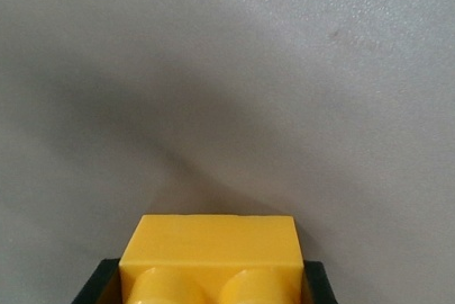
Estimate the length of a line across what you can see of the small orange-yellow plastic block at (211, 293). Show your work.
Physical size: about 5.8 cm
Edges: (123, 292), (300, 294)
Size in pixels = sqrt((300 - 123)^2 + (294 - 292)^2) = 177 px
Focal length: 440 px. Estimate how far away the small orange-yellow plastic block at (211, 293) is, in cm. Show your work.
Distance = focal length * physical size / size in pixels = 440 * 5.8 / 177 = 14.4 cm
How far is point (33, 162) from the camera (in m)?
0.175
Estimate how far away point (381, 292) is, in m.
0.187
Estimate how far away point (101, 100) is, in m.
0.168
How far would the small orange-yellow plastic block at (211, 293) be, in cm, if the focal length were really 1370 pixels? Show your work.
Distance = focal length * physical size / size in pixels = 1370 * 5.8 / 177 = 44.9 cm
